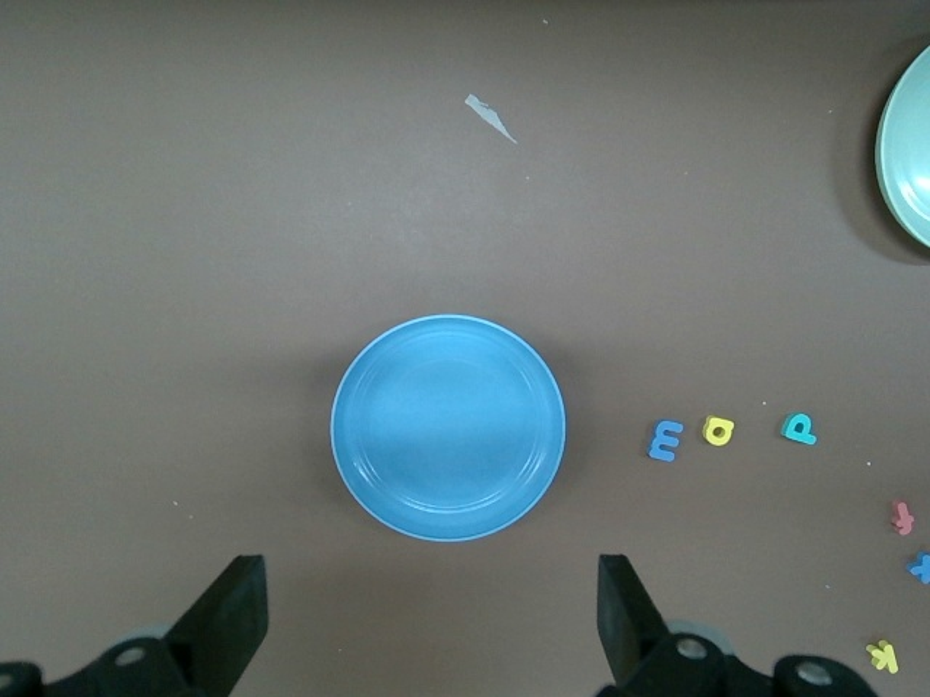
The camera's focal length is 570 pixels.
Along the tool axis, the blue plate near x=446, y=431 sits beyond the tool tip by 32.8 centimetres.
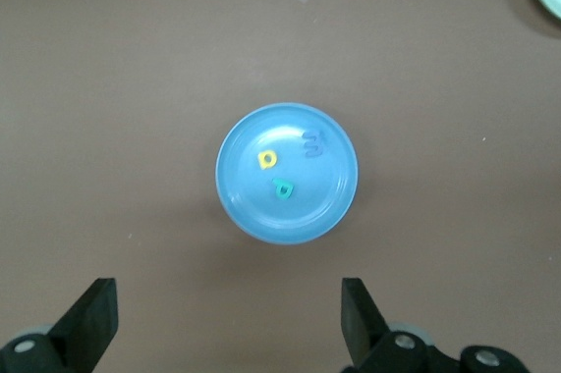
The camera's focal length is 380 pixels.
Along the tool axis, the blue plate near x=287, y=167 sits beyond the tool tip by 38.5 centimetres.
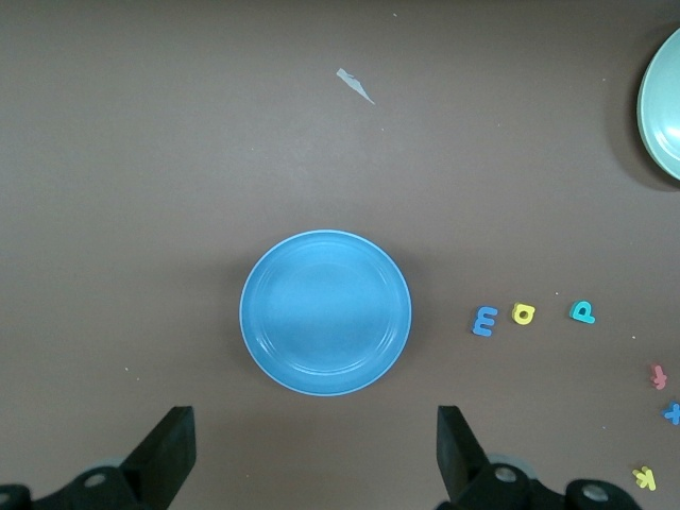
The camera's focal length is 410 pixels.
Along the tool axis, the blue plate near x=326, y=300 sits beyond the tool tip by 32.7 centimetres.
